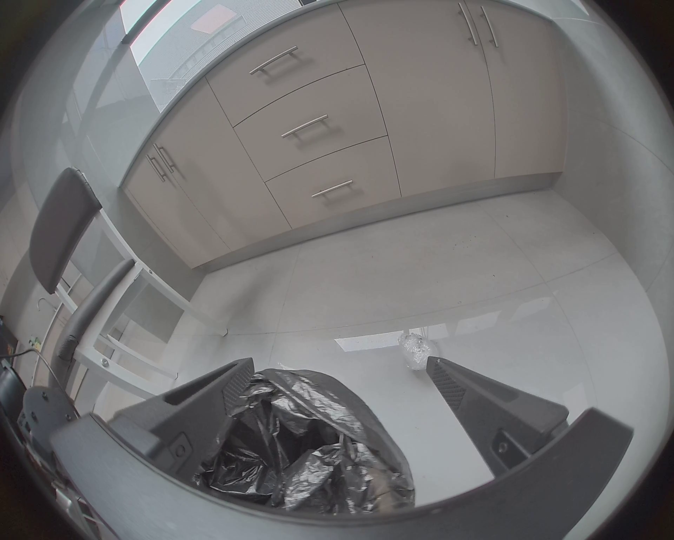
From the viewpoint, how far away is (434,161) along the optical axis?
50.5 cm

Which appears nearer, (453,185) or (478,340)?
(478,340)

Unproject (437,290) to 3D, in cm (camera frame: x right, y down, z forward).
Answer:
(26.9, 5.5, 44.9)

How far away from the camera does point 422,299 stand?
451 millimetres

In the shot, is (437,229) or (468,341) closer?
(468,341)

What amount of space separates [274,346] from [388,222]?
634 mm

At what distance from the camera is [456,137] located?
43.6 cm

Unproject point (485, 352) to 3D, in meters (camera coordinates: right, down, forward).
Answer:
(0.318, 0.174, 0.300)

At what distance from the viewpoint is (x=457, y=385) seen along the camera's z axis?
2.43 inches

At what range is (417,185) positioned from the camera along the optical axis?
576mm

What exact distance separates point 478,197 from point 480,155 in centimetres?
21.5

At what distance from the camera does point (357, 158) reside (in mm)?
530

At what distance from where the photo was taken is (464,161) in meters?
0.48

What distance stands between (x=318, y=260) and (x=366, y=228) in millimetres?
247

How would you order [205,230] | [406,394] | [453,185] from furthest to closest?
[205,230] → [453,185] → [406,394]

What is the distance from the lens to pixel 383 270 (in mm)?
570

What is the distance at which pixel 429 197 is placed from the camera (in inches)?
25.63

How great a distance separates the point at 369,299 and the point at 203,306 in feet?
2.87

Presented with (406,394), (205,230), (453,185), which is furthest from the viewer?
(205,230)

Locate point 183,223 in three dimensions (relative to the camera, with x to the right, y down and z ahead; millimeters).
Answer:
(-780, -237, 738)

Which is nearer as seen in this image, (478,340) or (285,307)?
(478,340)

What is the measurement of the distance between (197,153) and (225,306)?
65.7 centimetres

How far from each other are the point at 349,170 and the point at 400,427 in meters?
0.70
